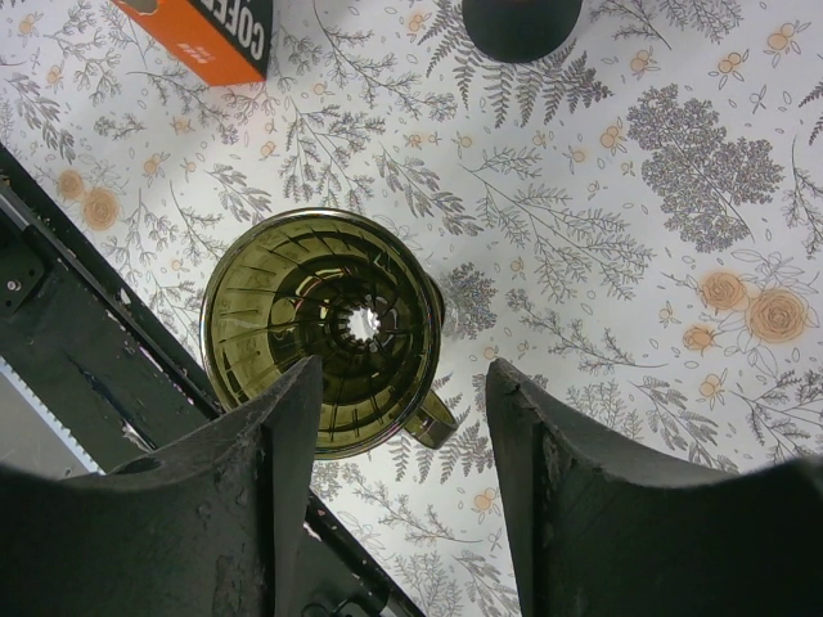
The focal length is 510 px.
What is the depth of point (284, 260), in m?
0.236
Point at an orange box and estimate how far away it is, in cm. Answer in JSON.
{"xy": [219, 37], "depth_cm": 35.8}
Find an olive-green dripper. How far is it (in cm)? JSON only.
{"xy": [306, 283], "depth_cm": 25.9}
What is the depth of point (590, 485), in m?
0.066
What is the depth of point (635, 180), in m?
0.381
